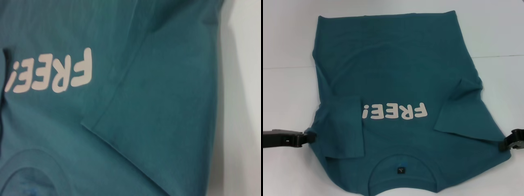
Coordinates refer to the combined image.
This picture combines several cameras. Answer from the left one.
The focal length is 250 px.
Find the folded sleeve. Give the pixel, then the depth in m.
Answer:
(163, 114), 0.241 m

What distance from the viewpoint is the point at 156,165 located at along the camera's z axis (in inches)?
9.19

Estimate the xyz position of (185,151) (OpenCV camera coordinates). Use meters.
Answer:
(0.047, 0.047, 0.221)

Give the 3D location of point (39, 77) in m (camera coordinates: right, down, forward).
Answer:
(-0.136, -0.032, 0.363)

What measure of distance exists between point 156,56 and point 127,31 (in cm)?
5.5

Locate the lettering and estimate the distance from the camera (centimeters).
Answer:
(48, 76), 35.3 centimeters

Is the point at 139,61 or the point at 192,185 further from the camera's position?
the point at 139,61

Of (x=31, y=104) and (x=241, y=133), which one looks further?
(x=31, y=104)

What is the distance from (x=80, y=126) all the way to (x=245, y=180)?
0.605 feet

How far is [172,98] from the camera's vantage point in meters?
0.24

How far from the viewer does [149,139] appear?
0.800 ft

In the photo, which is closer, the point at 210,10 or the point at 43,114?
the point at 210,10

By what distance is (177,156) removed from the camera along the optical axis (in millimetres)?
224

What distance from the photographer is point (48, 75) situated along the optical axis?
354mm

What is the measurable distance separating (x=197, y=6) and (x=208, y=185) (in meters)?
0.17

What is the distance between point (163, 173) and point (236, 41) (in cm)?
13.5

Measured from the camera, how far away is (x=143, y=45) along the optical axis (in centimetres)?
27.2

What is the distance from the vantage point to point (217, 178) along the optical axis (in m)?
0.21

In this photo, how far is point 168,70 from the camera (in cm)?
24.8
